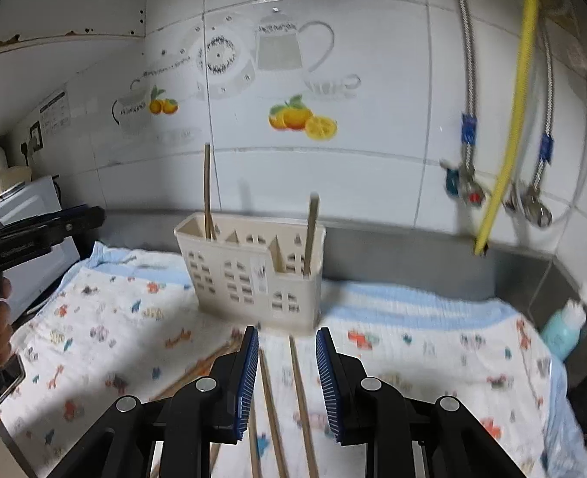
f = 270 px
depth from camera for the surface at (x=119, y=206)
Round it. Depth: 21 inches.
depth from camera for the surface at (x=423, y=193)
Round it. Depth: 15 inches.
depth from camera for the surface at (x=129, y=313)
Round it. Depth: 15 inches.
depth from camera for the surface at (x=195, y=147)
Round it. Depth: 16 inches.
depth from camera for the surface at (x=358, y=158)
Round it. Depth: 15 inches.
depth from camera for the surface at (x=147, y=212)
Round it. Depth: 19 inches.
